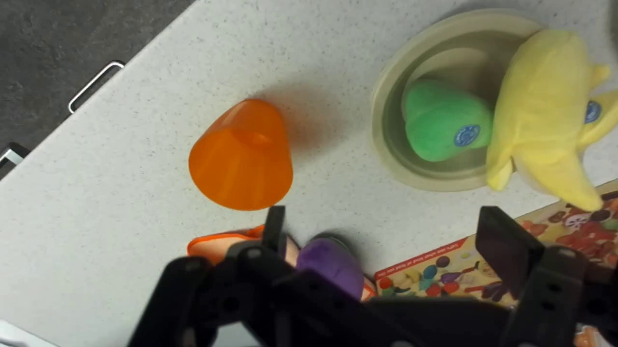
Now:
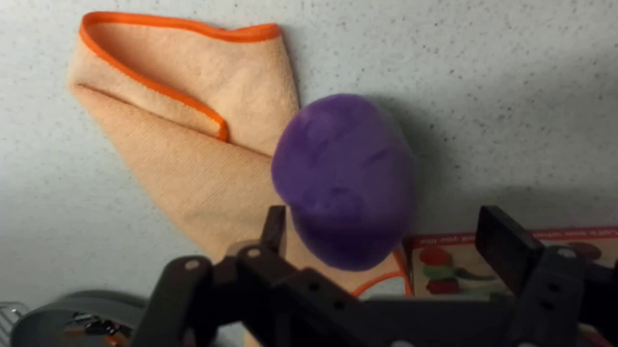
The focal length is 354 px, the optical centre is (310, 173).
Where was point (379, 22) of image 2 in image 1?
[312, 204]
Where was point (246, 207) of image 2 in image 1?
hidden
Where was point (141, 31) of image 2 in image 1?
[211, 241]
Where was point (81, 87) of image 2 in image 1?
hidden
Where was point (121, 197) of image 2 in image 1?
hidden
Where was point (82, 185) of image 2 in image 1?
hidden
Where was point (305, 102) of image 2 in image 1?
[294, 238]
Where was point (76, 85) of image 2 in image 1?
hidden
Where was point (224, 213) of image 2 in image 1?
hidden
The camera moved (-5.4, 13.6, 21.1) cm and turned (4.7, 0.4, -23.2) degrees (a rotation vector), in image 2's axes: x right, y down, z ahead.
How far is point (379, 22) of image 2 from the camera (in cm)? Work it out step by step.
Match in image 1: (312, 204)
Lens distortion: small
Without the rotation = (312, 204) rotated by (-4.7, -0.4, 23.2) degrees = (291, 231)
Disparity in y = 231 - 22 = 209 px
Pixels from centre = 231 - 173 = 58 px
Depth = (focal length * move down - pixels from centre * move ahead) / disparity = (354 * 13.6 - 58 * 21.1) / 209 = (4814.4 - 1223.8) / 209 = 3590.6 / 209 = 17.2 cm
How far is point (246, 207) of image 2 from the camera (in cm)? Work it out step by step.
Match in image 1: hidden, so can't triangulate
Estimated depth ~ 22.1 cm
